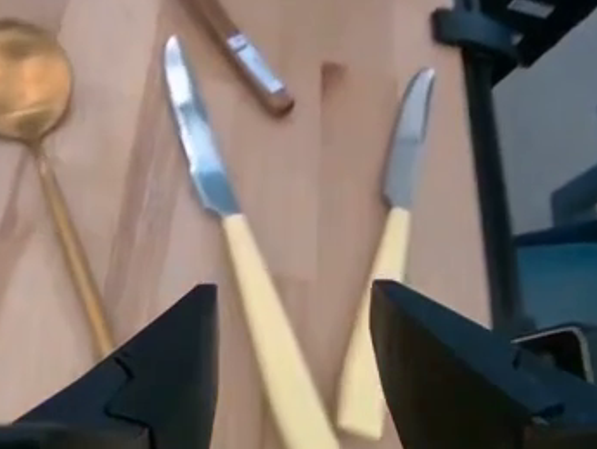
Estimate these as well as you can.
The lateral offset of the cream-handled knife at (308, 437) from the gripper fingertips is 16 millimeters to the right.
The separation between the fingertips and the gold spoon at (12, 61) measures 184 millimeters.
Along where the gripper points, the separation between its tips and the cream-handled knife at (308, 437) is 71 millimeters.
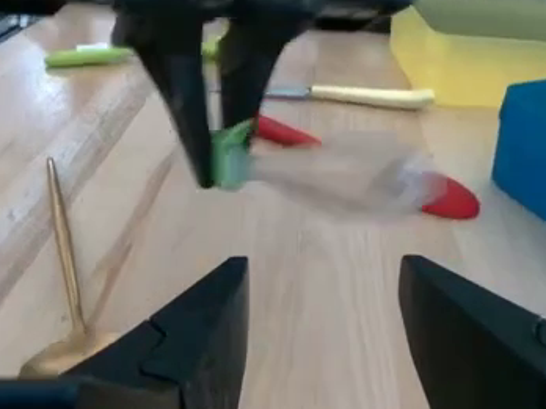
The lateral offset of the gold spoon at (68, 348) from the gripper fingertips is 103 millimeters to the left.
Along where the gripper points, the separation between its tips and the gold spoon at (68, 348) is 91 millimeters.
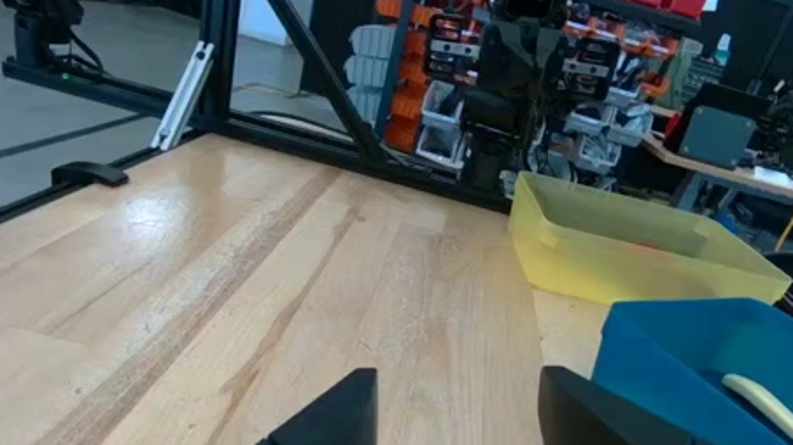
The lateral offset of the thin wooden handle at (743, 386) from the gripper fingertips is 259 millimeters to the right.
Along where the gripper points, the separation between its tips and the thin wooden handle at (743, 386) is 298 millimeters.
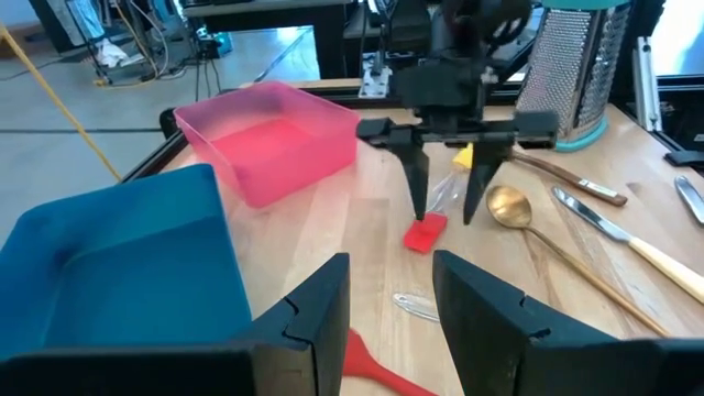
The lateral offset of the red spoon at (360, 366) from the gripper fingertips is 7 millimeters to the left.
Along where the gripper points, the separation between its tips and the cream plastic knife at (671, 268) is 171 millimeters.
